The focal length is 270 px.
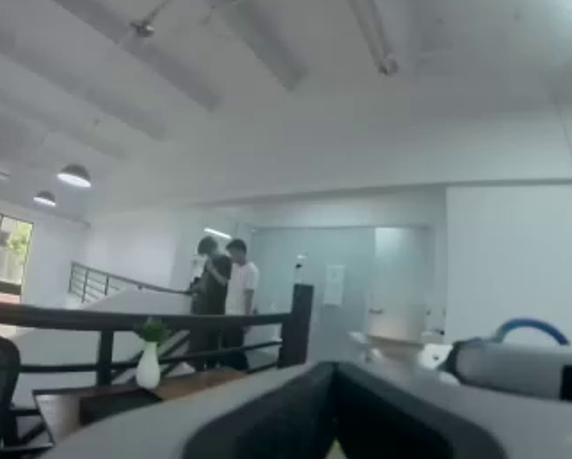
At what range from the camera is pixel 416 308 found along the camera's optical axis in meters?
3.660

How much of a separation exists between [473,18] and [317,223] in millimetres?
3893

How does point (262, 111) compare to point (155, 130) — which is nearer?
point (262, 111)

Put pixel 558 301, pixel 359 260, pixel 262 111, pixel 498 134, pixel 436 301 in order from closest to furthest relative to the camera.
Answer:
1. pixel 558 301
2. pixel 498 134
3. pixel 436 301
4. pixel 262 111
5. pixel 359 260

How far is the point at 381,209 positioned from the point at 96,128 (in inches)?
213.55

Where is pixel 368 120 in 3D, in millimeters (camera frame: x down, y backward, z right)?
(-1099, -2470, 801)

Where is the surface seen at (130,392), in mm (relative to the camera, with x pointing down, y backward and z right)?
(574, -827, -573)

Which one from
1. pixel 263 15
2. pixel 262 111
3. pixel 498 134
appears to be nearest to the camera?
pixel 498 134

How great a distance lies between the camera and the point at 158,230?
4486 millimetres

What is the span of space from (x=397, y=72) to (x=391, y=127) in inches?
27.02

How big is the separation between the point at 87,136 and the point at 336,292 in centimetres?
560.4

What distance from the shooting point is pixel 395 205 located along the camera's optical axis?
160.63 inches

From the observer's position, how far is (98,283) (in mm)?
5214

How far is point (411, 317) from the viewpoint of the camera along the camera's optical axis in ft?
12.020

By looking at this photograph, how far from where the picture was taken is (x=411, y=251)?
3966 millimetres

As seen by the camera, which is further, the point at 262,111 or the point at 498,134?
the point at 262,111

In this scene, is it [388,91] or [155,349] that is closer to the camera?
[155,349]

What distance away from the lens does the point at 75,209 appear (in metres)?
5.947

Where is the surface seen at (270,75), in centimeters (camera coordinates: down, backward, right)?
(-182.1, -294.9, -21.6)

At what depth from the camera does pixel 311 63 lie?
283.2cm

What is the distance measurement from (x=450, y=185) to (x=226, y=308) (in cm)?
278.5

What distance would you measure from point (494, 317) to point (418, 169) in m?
1.321

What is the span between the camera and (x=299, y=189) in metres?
2.695
